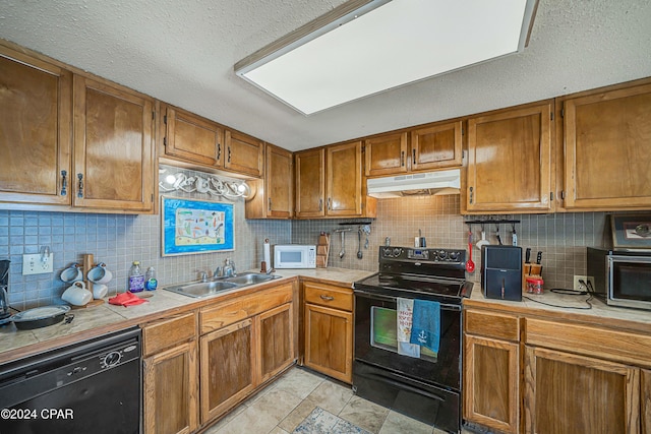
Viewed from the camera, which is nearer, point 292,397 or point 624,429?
point 624,429

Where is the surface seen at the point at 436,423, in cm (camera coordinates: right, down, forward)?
(74, 137, 177)

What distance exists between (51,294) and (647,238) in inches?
144

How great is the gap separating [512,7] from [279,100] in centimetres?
119

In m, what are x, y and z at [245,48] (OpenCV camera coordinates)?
(-0.37, -0.78, 1.23)

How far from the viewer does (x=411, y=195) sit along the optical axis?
2.47 meters

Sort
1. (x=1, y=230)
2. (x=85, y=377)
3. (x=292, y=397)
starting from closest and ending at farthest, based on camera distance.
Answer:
(x=85, y=377) → (x=1, y=230) → (x=292, y=397)

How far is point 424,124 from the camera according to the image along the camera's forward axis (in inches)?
85.8

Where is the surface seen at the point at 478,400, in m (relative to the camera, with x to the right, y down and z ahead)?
(0.98, 1.18, 1.71)

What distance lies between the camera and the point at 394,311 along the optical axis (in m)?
1.95

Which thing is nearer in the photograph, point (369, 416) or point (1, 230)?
point (1, 230)

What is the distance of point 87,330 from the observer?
1.20 metres

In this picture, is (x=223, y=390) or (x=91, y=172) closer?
(x=91, y=172)

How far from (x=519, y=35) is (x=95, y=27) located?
5.65ft

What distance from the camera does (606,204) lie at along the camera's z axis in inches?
64.1

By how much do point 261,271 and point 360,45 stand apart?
2121 millimetres

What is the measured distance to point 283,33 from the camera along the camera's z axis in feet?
3.74

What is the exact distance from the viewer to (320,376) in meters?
2.35

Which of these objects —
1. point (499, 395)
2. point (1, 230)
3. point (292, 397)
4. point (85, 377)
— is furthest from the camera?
point (292, 397)

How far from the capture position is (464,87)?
1.58 m

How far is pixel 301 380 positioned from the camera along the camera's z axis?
2281 mm

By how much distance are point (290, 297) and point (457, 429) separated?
4.86ft

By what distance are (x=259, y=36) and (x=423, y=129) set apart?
1.50m
